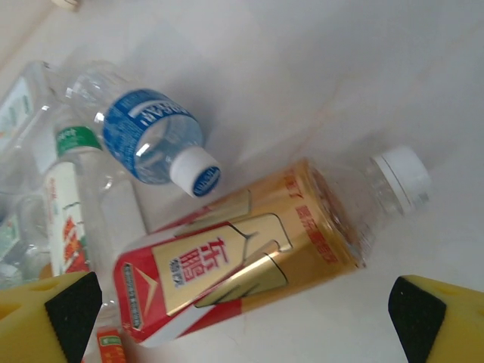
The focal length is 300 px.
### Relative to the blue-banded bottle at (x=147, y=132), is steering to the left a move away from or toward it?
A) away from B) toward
B

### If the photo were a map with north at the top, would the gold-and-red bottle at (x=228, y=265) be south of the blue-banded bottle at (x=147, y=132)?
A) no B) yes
B

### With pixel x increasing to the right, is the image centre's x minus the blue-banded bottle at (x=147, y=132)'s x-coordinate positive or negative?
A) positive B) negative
A

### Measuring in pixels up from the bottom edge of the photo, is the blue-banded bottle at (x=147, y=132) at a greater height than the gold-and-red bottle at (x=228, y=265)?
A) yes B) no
A

